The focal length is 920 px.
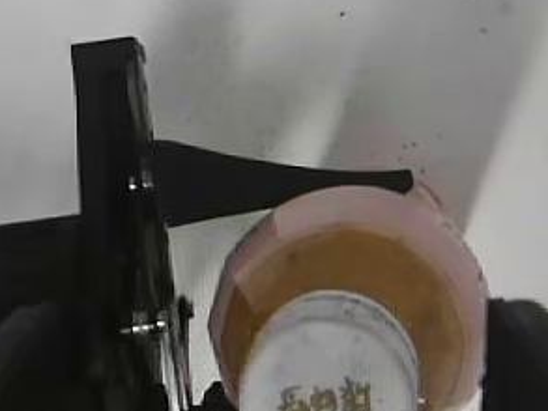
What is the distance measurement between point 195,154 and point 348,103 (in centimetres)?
13.1

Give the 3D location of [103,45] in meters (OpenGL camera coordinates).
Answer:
(-0.048, 0.045, -0.259)

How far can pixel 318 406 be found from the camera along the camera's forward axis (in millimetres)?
148

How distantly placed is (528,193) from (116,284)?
0.184 m

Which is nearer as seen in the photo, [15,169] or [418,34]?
[418,34]

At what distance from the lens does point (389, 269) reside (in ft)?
0.609

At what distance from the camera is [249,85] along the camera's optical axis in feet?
1.208

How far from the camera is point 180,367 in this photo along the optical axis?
0.267m

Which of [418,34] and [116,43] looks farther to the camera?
[418,34]

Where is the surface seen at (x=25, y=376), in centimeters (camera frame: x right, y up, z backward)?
(-2.7, -1.9, -10.3)

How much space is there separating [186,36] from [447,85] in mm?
107

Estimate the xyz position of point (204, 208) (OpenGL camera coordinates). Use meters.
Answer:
(-0.019, -0.001, -0.246)

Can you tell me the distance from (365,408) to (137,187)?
0.393 feet

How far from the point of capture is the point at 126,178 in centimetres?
25.1

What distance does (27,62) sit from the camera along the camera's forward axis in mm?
383

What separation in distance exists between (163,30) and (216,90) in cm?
3.3

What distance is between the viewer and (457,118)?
1.169 ft

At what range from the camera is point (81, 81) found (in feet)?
0.841

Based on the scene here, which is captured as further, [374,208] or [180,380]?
[180,380]

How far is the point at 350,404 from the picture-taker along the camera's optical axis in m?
0.147

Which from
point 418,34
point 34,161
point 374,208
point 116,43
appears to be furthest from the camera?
point 34,161

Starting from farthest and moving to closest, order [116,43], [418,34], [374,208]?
[418,34] → [116,43] → [374,208]
